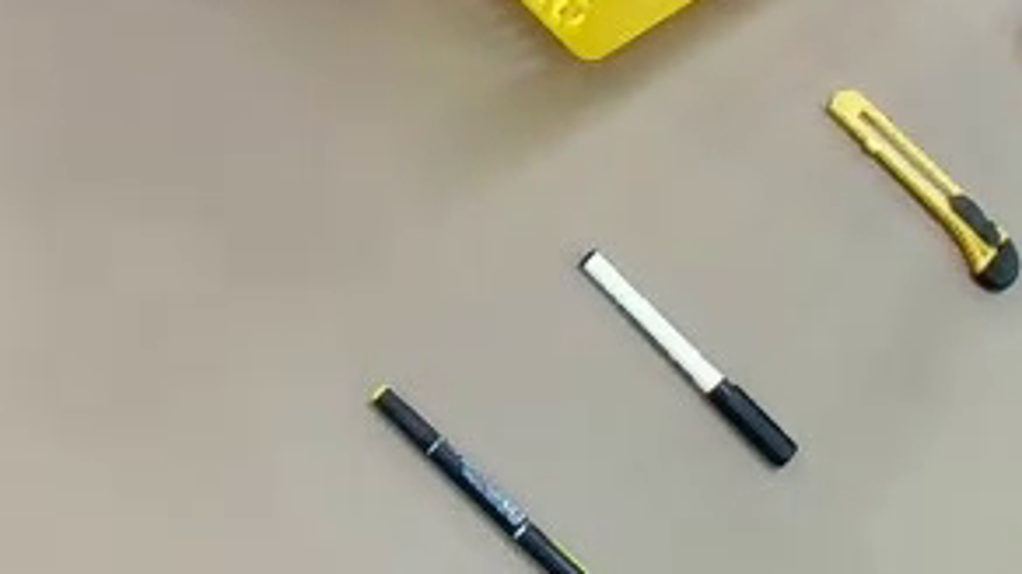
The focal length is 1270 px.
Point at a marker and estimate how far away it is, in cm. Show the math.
Position in the image: (736, 404)
Edges: (587, 256), (790, 459)
Size in pixels = sqrt((790 - 587)**2 + (459 - 256)**2) = 287 px
Real size ~ 13.7 cm
Depth = focal length * real size / size in pixels = 1270 * 13.7 / 287 = 60.6 cm
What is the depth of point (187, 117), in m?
0.568
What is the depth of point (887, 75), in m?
0.725
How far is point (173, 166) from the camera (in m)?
0.558
